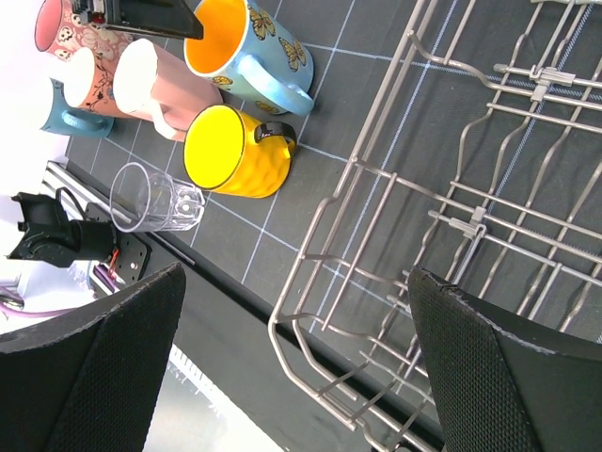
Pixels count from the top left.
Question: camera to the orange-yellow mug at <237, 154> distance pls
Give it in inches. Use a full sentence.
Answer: The distance from the camera to the orange-yellow mug at <237, 154> is 13.7in.

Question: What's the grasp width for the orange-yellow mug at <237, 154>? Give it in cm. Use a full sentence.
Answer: Side to side, the width of the orange-yellow mug at <237, 154> is about 7.9cm.

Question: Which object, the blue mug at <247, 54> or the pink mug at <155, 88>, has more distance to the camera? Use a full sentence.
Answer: Out of the blue mug at <247, 54> and the pink mug at <155, 88>, the one further from the camera is the pink mug.

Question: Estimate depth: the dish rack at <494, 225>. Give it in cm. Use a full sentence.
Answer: The dish rack at <494, 225> appears at a camera distance of 29.4cm.

